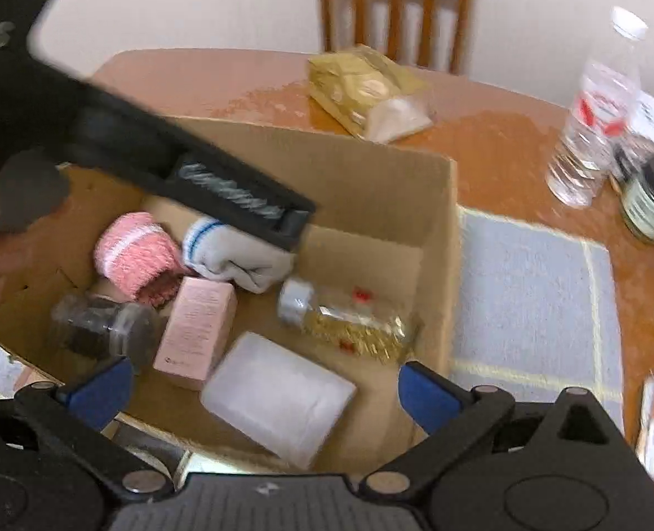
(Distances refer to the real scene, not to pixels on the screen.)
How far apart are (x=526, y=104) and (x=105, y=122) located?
1.873ft

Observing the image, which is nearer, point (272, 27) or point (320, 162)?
point (320, 162)

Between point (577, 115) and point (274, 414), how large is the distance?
37.0 cm

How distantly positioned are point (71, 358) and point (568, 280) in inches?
17.13

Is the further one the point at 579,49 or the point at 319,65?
the point at 579,49

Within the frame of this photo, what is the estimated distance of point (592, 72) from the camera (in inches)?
11.40

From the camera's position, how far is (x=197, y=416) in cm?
26.7

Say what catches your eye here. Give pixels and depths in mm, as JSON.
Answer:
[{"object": "translucent white container", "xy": [279, 405], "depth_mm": 237}, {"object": "pink carton", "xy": [196, 333], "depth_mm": 275}, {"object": "pink rolled sock", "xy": [137, 258], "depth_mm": 300}, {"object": "dark jar", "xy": [99, 327], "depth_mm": 250}]

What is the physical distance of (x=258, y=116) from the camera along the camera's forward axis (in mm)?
465

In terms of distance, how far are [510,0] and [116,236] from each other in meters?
1.015

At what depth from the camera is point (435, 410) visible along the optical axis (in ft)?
0.361

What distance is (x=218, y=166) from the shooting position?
0.107 meters

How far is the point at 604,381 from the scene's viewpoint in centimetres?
28.3

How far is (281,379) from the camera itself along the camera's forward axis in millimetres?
247

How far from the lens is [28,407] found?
0.208ft

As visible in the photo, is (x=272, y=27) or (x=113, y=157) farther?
(x=272, y=27)

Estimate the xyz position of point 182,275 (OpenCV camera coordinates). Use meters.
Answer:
(-0.116, 0.008, 0.319)

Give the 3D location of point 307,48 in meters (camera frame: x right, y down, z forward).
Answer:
(-0.038, -0.608, 1.046)
